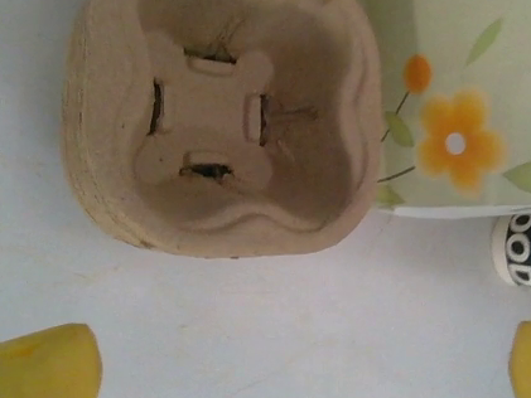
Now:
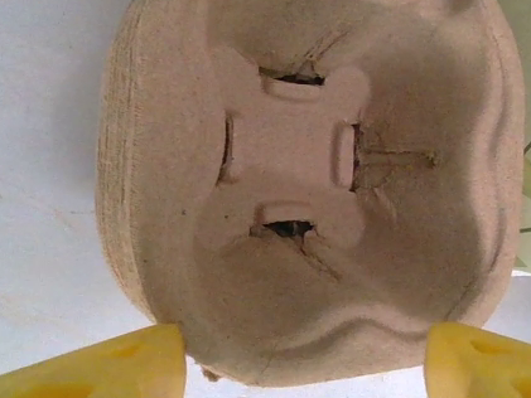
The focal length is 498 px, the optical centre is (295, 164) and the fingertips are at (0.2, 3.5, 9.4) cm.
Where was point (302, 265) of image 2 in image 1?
[217, 188]
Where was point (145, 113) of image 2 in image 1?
[94, 56]
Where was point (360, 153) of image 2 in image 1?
[266, 116]
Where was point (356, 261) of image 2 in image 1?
[263, 193]
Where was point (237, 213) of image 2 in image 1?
[169, 157]
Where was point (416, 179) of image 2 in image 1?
[306, 129]
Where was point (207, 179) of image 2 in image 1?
[140, 105]
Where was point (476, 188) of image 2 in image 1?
[345, 129]
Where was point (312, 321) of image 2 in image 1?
[219, 212]
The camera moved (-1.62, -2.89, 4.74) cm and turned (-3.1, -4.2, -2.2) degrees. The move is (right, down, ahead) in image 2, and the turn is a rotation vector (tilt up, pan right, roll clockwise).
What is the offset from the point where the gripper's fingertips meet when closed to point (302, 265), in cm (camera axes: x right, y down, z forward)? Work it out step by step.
Same point in image 1: (217, 188)
Lens distortion: small
Corrected for the turn = (217, 188) rotated by (3.1, 4.2, 2.2) degrees = (254, 159)
Disparity in y = 159 - 265 = -106 px
Pixels from centre = 159 - 164 = -5 px
Depth = (focal length * move down - pixels from centre * move ahead) / disparity = (498 * (-2.89) - (-5) * 4.74) / (-106) = (-1439.22 - (-23.7)) / (-106) = -1415.52 / (-106) = 13.4 cm
Right of the camera = (x - centre x) * depth / focal length = (302 - 295) * 13.4 / 498 = 0.2 cm
Down from the camera = (y - centre y) * depth / focal length = (265 - 164) * 13.4 / 498 = 2.7 cm
Offset = (right, down, depth) - fingertips = (0.2, 2.7, 13.4) - (0.2, 3.5, 9.4) = (0.0, -0.8, 4.0) cm
Would the fingertips close on that exact spot? no
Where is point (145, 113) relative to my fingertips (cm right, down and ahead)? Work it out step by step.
Same point in image 1: (94, 56)
Lens distortion: small
Corrected for the turn = (94, 56) rotated by (3.1, 4.2, 2.2) degrees = (138, 24)
Disparity in y = 24 - 113 = -89 px
Pixels from centre = 24 - 164 = -140 px
Depth = (focal length * move down - pixels from centre * move ahead) / disparity = (498 * (-2.89) - (-140) * 4.74) / (-89) = (-1439.22 - (-663.6)) / (-89) = -775.62 / (-89) = 8.7 cm
Right of the camera = (x - centre x) * depth / focal length = (145 - 295) * 8.7 / 498 = -2.6 cm
Down from the camera = (y - centre y) * depth / focal length = (113 - 164) * 8.7 / 498 = -0.9 cm
Offset = (right, down, depth) - fingertips = (-2.6, -0.9, 8.7) - (0.2, 3.5, 9.4) = (-2.8, -4.4, -0.7) cm
Would the fingertips close on that exact spot? no
